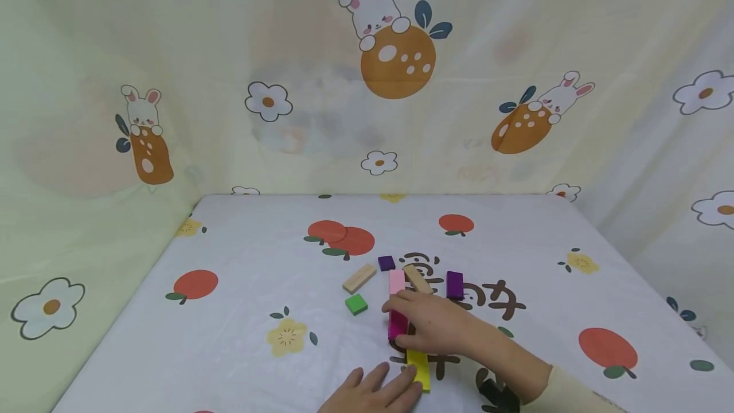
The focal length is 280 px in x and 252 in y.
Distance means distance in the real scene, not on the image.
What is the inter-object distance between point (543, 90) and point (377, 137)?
0.351 meters

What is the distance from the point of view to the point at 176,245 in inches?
24.91

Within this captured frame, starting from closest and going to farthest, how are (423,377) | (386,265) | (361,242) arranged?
(423,377) → (386,265) → (361,242)

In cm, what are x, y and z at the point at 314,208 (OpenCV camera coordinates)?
(-10.8, 0.5, 75.0)

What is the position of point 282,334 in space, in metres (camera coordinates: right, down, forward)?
(-0.122, 0.239, 0.476)

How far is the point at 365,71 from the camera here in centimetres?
51.9

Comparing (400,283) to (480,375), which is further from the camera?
(400,283)

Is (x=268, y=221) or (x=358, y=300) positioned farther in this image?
(x=268, y=221)

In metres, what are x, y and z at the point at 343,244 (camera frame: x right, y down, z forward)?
(-0.027, 0.096, 0.638)

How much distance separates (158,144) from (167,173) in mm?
69

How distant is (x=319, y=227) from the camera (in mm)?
685

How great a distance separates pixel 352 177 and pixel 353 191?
0.061 metres

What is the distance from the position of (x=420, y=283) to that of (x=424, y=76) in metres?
0.431

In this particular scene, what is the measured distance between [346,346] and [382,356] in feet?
0.194

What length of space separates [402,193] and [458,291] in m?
0.345

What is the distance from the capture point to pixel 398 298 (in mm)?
435

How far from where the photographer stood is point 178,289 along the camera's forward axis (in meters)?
0.548

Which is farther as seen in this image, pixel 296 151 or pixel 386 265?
pixel 296 151

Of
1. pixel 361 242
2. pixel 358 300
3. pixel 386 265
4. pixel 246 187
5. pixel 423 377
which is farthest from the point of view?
pixel 246 187

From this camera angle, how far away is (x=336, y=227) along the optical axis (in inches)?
26.94

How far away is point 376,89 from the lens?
0.541m

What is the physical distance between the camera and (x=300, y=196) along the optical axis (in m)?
0.793

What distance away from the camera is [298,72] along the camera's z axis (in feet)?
1.699
